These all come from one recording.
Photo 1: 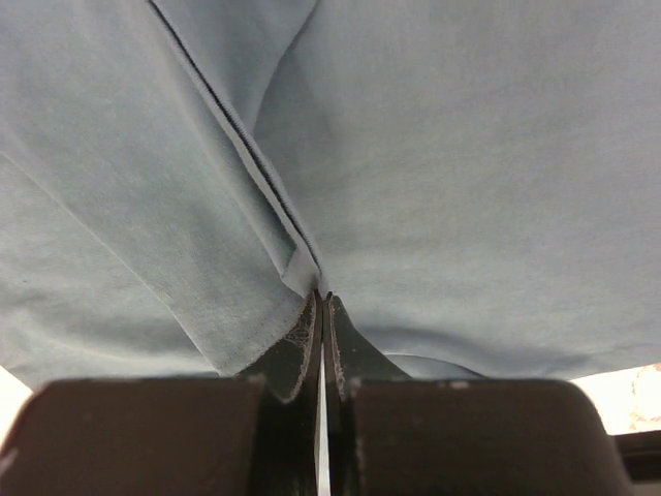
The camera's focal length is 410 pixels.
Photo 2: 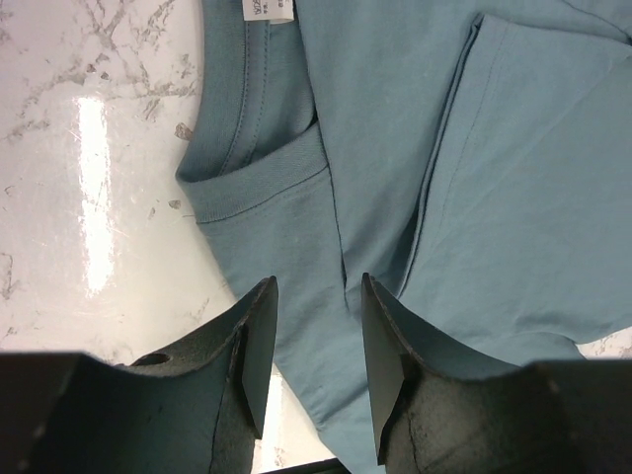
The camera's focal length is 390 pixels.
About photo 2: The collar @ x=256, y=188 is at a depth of 188 millimeters.
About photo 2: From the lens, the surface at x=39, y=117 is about 156 millimeters away.
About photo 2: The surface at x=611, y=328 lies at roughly 341 millimeters from the camera.
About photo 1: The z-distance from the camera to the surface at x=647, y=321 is 191 millimeters.
